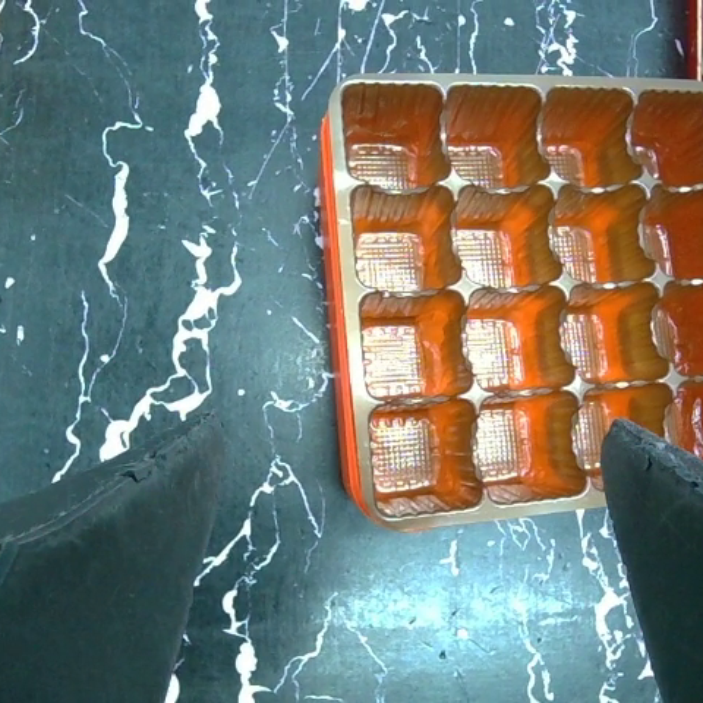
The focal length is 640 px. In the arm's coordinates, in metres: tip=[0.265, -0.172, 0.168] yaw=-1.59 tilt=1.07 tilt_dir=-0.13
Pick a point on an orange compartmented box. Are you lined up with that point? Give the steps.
Orange compartmented box: pixel (542, 274)
Where the gripper would land if lowered vertically: (367, 447)
Gap right in the image ≈ 0.078 m
Gap up in the image ≈ 0.078 m
Image right, in the arm's axes = (cos(yaw), sin(yaw)) = (cos(-1.59), sin(-1.59)) = (-0.019, -1.000)
Image up, in the arm's axes = (-sin(yaw), cos(yaw)) = (1.000, -0.019)
Move = gap right · image right + gap up · image up = 0.078 · (-0.019, -1.000) + 0.078 · (1.000, -0.019) = (0.077, -0.079) m
Goal = tip + move = (0.265, -0.172) + (0.077, -0.079) = (0.342, -0.251) m
Distance to move = √(0.077² + (-0.079)²) = 0.110 m
Lined up (within 0.02 m)? 0.110 ≥ 0.02, so no
